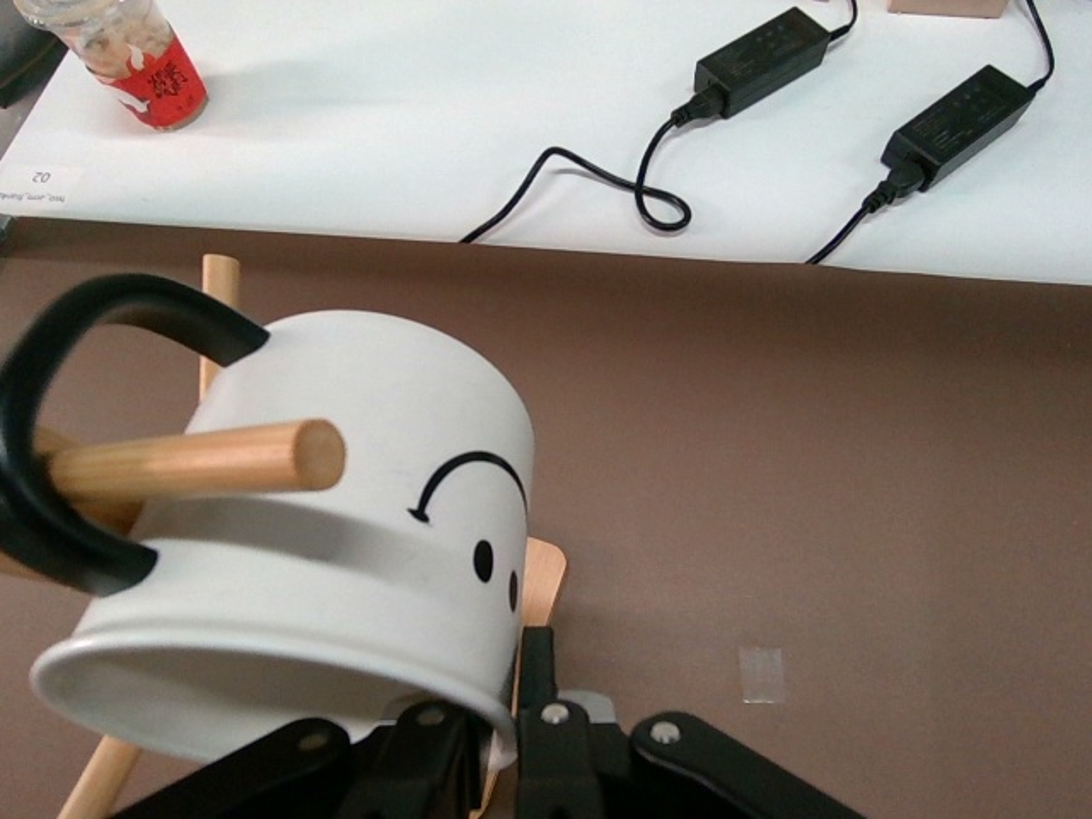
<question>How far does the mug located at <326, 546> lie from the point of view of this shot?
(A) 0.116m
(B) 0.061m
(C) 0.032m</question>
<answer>(A) 0.116m</answer>
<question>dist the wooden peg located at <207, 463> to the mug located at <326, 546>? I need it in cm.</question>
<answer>2.5cm.</answer>
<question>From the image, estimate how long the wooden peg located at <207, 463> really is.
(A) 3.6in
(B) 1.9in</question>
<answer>(B) 1.9in</answer>
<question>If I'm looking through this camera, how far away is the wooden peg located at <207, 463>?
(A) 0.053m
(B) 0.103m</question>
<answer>(B) 0.103m</answer>
